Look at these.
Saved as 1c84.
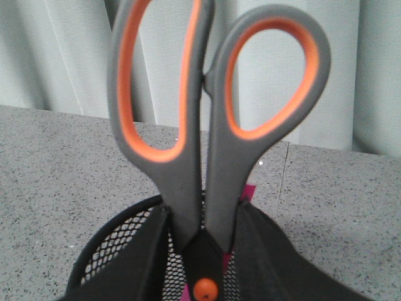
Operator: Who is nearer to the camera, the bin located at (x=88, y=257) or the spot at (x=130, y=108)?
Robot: the spot at (x=130, y=108)
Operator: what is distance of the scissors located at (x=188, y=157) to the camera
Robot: 9.8 cm
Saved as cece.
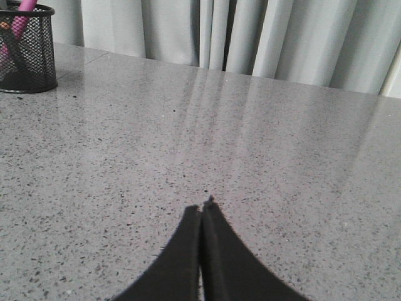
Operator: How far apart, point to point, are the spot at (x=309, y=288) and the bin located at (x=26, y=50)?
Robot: 38.5 cm
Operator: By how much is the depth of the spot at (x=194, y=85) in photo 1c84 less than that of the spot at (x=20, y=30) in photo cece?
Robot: 26.4 cm
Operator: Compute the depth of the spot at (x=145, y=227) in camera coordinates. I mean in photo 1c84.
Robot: 9.4 cm
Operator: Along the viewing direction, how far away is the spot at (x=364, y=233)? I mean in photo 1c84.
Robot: 24.7 cm
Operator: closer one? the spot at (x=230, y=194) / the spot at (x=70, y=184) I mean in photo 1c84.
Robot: the spot at (x=230, y=194)
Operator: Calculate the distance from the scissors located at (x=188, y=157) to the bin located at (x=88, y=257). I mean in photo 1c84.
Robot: 6.3 cm
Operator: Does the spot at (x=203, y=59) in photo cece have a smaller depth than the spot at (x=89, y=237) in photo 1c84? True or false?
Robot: false
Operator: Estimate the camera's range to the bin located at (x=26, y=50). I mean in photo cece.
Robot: 37.0 cm
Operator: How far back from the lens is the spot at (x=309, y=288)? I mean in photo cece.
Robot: 18.6 cm
